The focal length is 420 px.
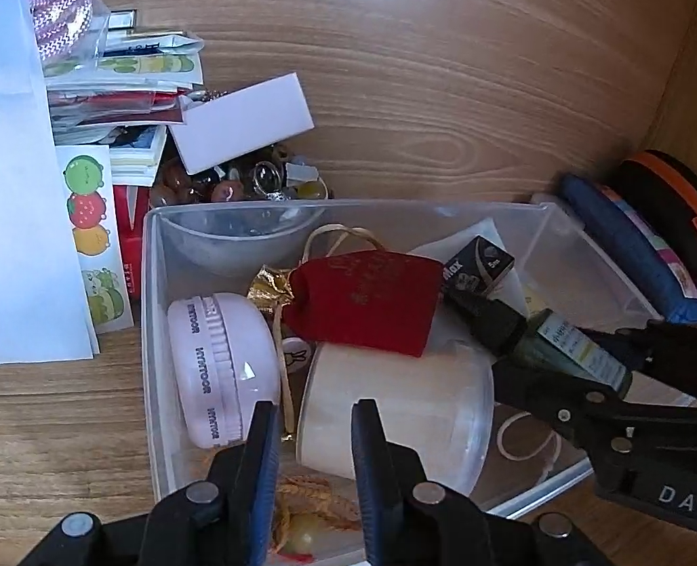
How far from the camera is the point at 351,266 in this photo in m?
0.186

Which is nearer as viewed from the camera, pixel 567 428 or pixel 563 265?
pixel 567 428

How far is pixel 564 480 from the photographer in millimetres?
110

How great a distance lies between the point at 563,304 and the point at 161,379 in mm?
253

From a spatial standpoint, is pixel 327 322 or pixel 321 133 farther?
pixel 321 133

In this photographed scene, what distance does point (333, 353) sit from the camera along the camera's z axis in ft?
0.503

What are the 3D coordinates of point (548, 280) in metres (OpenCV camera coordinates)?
(0.143, -0.003, 0.273)

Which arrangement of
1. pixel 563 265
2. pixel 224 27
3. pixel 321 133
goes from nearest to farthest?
pixel 224 27 < pixel 563 265 < pixel 321 133

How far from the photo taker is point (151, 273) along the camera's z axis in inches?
5.53

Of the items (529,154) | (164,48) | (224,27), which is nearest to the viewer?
(164,48)

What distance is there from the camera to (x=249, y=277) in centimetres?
20.7

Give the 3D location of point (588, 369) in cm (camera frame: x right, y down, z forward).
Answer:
(9.4, 3.2, 14.1)

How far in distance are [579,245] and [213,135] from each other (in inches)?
9.07

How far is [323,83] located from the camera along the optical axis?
10.49 inches

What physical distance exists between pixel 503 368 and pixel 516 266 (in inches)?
6.28

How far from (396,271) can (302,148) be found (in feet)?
0.492

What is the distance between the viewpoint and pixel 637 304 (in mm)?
204

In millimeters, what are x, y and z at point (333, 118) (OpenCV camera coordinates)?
(-9, -120, 287)

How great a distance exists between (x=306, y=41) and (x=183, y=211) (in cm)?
15.2

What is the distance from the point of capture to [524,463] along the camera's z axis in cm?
19.3

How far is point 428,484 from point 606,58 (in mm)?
428

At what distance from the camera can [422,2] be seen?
0.243m
